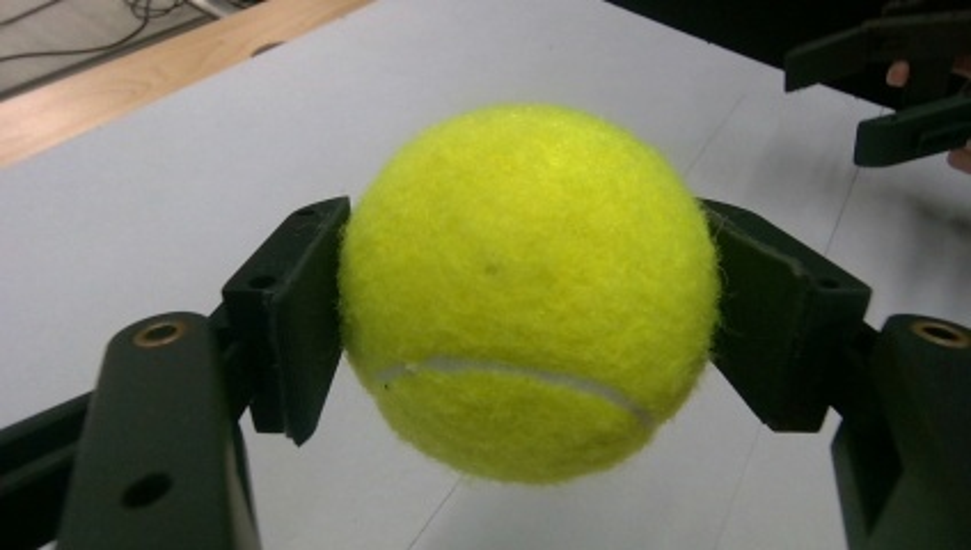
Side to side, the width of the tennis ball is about 5.4 cm.
